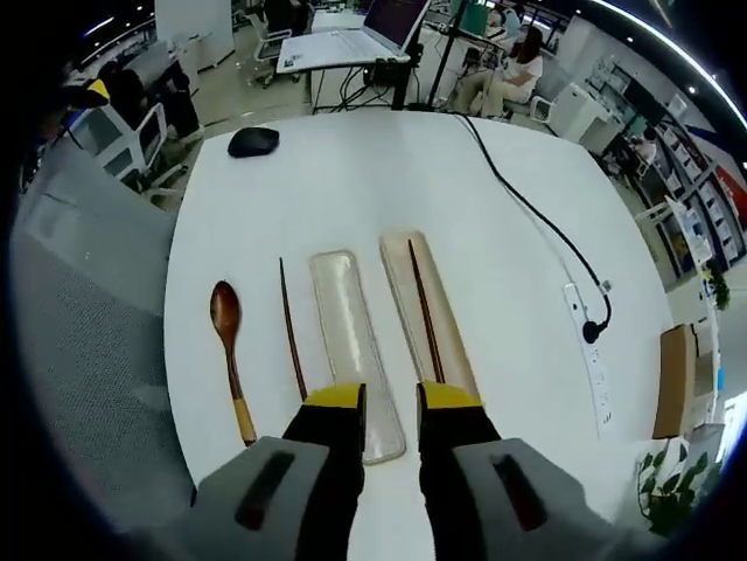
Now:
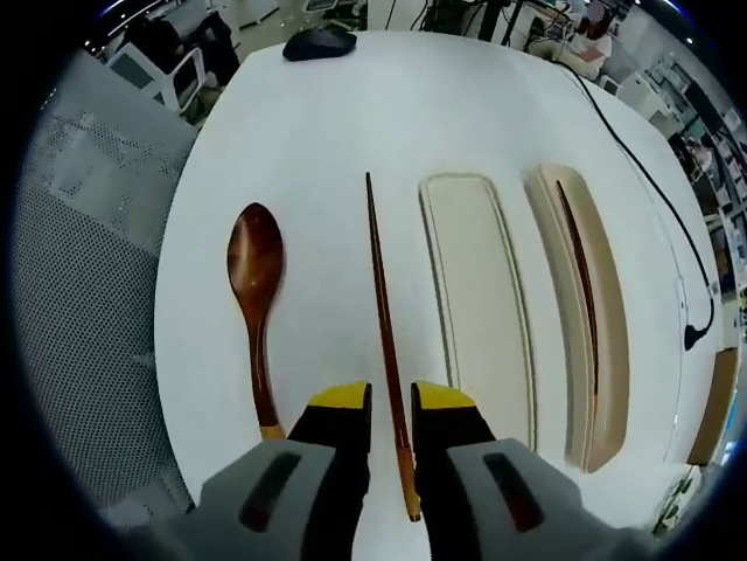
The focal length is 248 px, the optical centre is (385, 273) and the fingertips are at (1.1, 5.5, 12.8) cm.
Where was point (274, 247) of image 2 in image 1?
[235, 304]
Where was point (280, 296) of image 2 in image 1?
[240, 331]
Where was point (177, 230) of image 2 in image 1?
[173, 296]
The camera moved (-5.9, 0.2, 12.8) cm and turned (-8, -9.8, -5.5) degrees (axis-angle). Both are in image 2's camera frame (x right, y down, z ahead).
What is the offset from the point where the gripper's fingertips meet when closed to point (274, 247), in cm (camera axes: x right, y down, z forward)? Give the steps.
Match in image 1: (235, 304)
Lens distortion: too large to triangulate
Depth ≈ 13.4 cm
Right of the camera ≈ -6.5 cm
Down from the camera ≈ -1.6 cm
From the fingertips = (right, down, depth) - fingertips = (-6.5, -1.6, 13.4) - (1.1, 5.5, 12.8) = (-7.6, -7.1, 0.6) cm
Is that point where the fingertips would close? no
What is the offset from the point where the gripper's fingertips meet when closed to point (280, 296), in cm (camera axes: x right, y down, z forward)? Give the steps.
Match in image 1: (240, 331)
Lens distortion: too large to triangulate
Depth ≈ 13.8 cm
Right of the camera ≈ -6.3 cm
Down from the camera ≈ 1.3 cm
From the fingertips = (right, down, depth) - fingertips = (-6.3, 1.3, 13.8) - (1.1, 5.5, 12.8) = (-7.4, -4.2, 1.0) cm
Is that point where the fingertips would close? no
